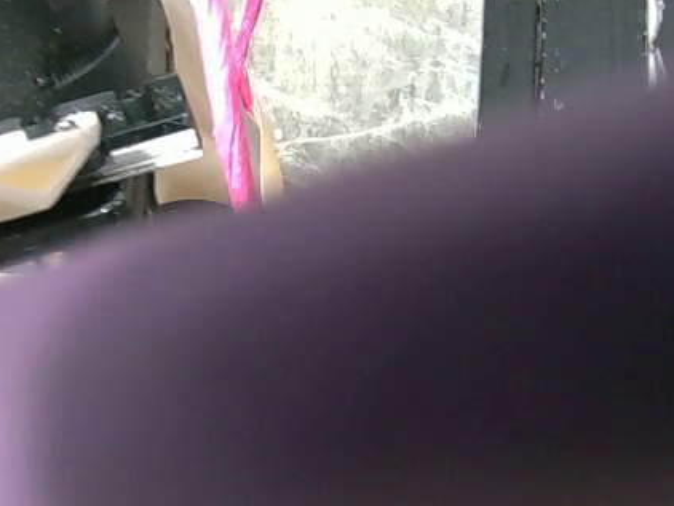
<question>Need depth of the point at 85,200 from the camera. Measure in centimetres. Digits only.</question>
<answer>13.0</answer>
<question>Not the pixel distance, the real one: how far is the point at 152,162 from the point at 85,200? Measure in centimetres. Digits only.</question>
<answer>1.6</answer>
<question>I'd like the distance from the camera to the point at 302,51. Measure in centimetres. Digits only.</question>
<answer>44.9</answer>
<question>Do you think the point at 278,93 or the point at 152,162 is closer to the camera?</question>
<answer>point at 152,162</answer>
